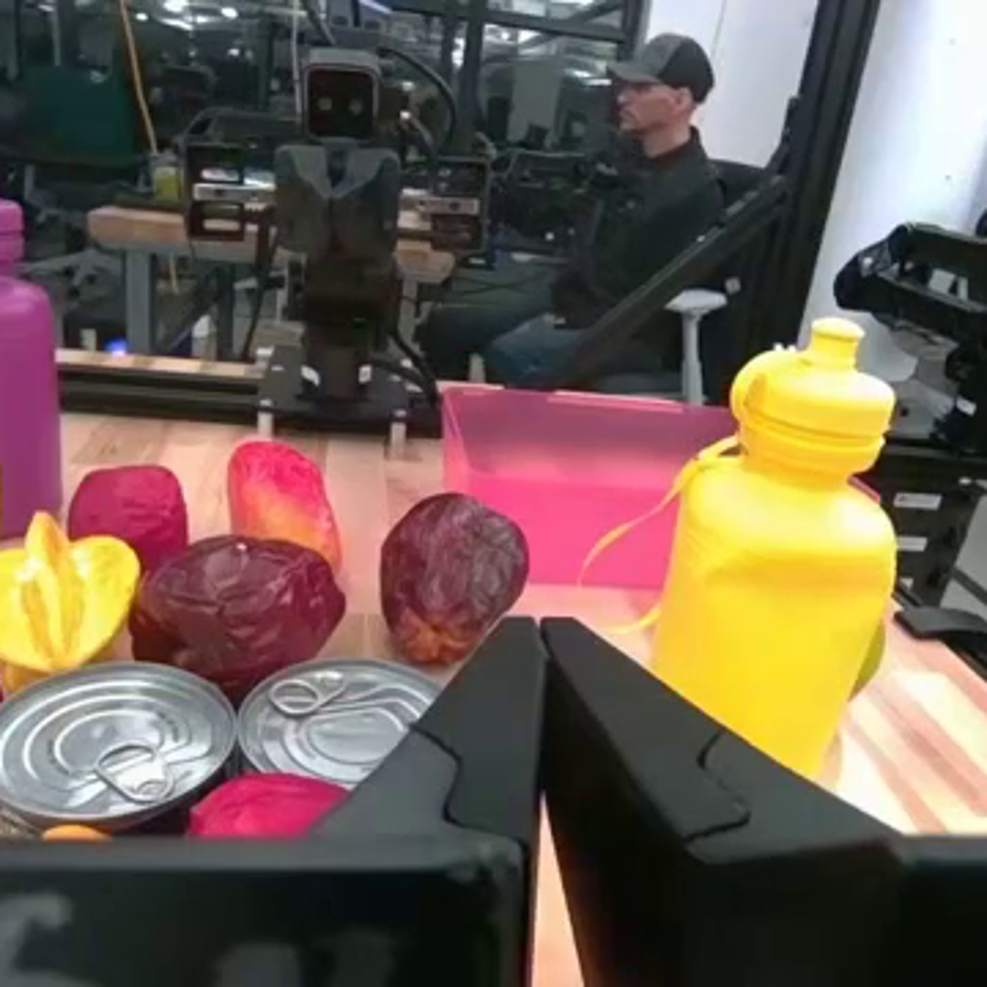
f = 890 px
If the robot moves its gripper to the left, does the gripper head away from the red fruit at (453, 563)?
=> No
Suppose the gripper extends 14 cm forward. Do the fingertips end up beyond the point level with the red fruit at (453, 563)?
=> No
